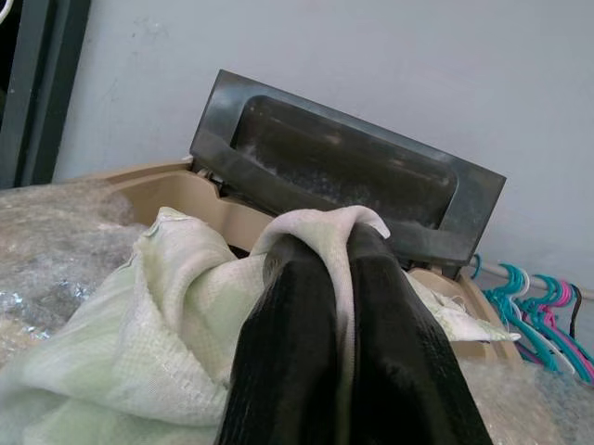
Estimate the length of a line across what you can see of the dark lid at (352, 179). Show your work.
Physical size ≈ 44.8 cm
Edge pixels: (200, 124), (484, 228)
Apparent size = √((484 - 200)² + (228 - 124)²) = 302 px
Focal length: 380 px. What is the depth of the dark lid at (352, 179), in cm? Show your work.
Depth = focal length × physical size / apparent size = 380 × 44.8 / 302 = 56.4 cm
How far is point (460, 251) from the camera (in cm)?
53.4
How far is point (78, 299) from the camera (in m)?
0.228
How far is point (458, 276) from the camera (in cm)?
55.0
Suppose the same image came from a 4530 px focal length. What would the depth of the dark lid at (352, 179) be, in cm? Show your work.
Depth = focal length × physical size / apparent size = 4530 × 44.8 / 302 = 672.0 cm
